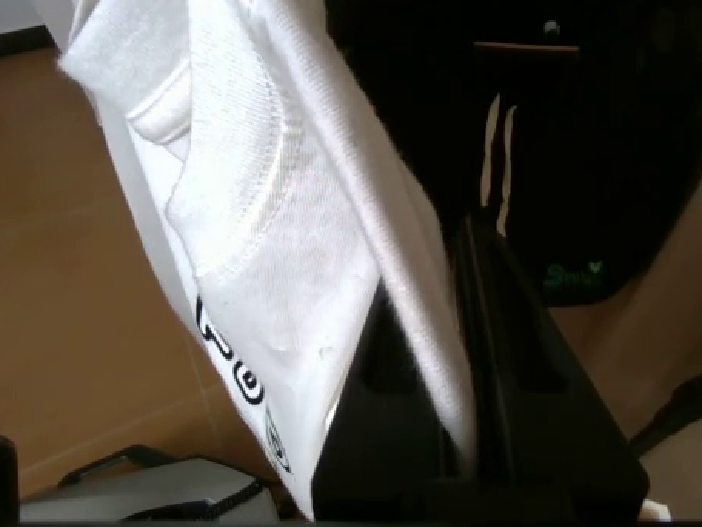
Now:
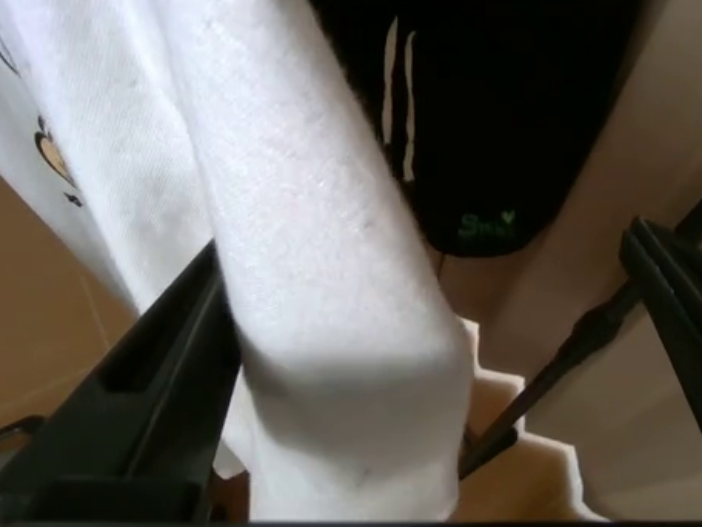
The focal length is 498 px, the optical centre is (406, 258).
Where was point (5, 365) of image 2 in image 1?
[111, 395]
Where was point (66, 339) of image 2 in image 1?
[164, 373]
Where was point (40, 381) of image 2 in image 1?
[140, 411]
